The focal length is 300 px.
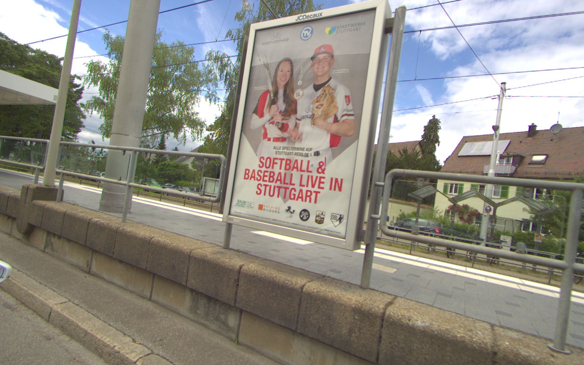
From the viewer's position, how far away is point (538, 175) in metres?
27.1

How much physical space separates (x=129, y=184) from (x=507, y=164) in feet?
111

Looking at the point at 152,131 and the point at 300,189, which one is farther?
the point at 152,131

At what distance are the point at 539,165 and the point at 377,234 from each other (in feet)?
111

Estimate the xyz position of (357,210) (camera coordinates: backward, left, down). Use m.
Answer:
(-2.22, -0.48, 0.14)

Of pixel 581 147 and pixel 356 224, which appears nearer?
pixel 356 224

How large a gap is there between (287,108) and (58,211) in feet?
11.6

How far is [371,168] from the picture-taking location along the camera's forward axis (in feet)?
7.38

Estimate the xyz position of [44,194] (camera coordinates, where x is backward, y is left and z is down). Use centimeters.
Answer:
(-452, 375, 6)

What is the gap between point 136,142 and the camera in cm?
449

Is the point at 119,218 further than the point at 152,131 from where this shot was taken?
No

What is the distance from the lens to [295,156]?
2542mm

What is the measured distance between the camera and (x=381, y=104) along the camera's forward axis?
2.29 m

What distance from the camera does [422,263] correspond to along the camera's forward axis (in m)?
9.95

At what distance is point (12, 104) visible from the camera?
1073 centimetres

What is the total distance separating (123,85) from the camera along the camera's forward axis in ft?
14.2

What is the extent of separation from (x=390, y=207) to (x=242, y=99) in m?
1.65

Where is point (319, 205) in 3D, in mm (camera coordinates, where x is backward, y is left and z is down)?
(-2416, -210, 116)

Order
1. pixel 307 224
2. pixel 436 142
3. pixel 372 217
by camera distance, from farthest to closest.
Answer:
pixel 436 142
pixel 307 224
pixel 372 217

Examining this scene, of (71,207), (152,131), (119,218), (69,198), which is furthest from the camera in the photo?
(152,131)

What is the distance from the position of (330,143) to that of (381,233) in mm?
783

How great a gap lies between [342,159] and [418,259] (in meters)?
9.26

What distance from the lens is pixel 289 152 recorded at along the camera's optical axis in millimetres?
2590
